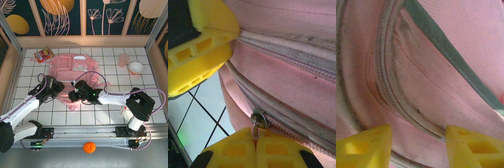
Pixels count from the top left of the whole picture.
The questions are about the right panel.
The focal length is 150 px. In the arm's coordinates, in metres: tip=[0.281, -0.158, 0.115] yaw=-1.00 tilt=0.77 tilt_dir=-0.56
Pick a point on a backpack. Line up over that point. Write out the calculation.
Backpack: pixel (447, 60)
Spot straight below the gripper: (399, 121)
Gap right in the picture ≈ 0.043 m
Gap up in the picture ≈ 0.043 m
Picture right, in the arm's axes = (cos(yaw), sin(yaw)) = (cos(-1.00), sin(-1.00)) = (0.540, -0.841)
Picture up, in the arm's axes = (-sin(yaw), cos(yaw)) = (0.841, 0.540)
Move = gap right × picture right + gap up × picture up = 0.043 × (0.540, -0.841) + 0.043 × (0.841, 0.540) = (0.059, -0.013) m
Goal = tip + move = (0.281, -0.158) + (0.059, -0.013) = (0.340, -0.171) m
Distance to move = √(0.059² + (-0.013)²) = 0.060 m
Lined up before the move (within 0.02 m)? 0.060 ≥ 0.02, so no
